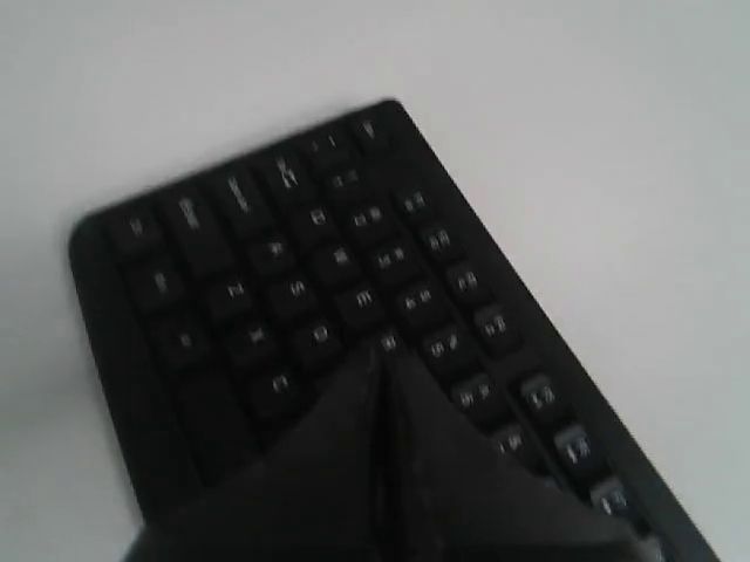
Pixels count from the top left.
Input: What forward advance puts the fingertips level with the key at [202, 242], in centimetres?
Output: About 9.5 centimetres along the axis.
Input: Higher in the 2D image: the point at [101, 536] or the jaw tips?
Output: The jaw tips are higher in the 2D image.
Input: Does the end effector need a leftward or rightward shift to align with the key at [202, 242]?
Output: Left!
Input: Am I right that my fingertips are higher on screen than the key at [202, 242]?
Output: No.
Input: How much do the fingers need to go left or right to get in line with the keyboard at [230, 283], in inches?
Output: For the keyboard at [230, 283]: 2.0 inches to the left.
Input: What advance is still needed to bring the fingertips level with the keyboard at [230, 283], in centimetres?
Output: Around 8.5 centimetres to go.
